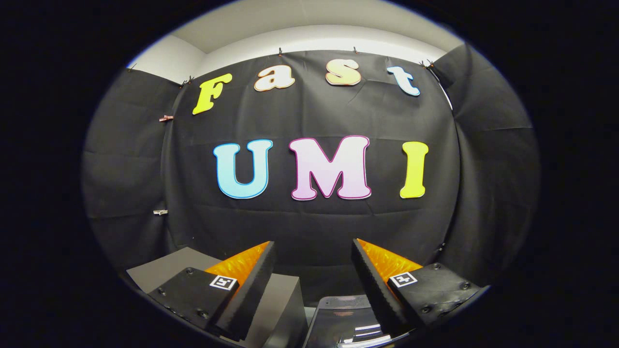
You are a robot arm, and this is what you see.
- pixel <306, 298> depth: 75.8 centimetres
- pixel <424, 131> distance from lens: 66.0 centimetres
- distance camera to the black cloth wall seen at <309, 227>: 73.1 centimetres
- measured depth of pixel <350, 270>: 72.2 centimetres
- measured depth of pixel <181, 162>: 79.1 centimetres
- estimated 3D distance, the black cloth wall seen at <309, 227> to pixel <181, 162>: 96.3 centimetres
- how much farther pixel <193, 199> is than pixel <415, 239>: 10.8 centimetres
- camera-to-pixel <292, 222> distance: 73.7 centimetres
